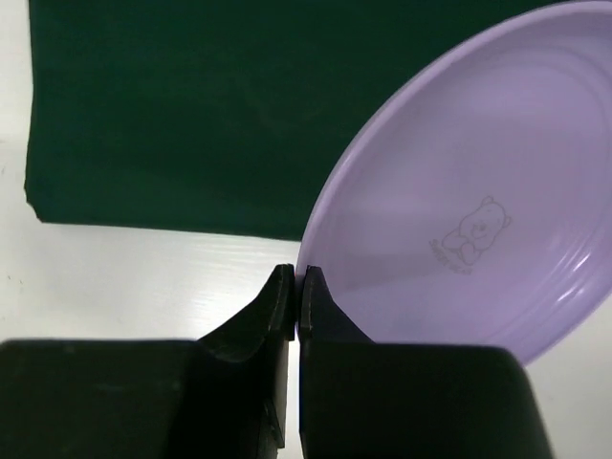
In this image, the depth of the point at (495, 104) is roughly 0.13 metres.
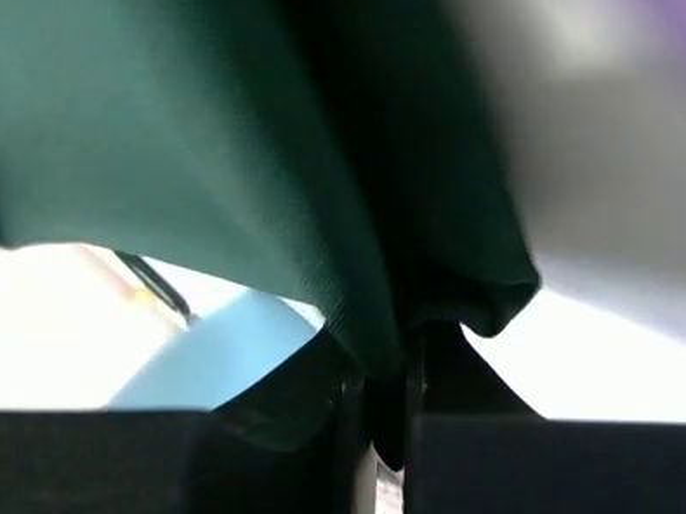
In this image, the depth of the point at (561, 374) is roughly 0.17 metres.
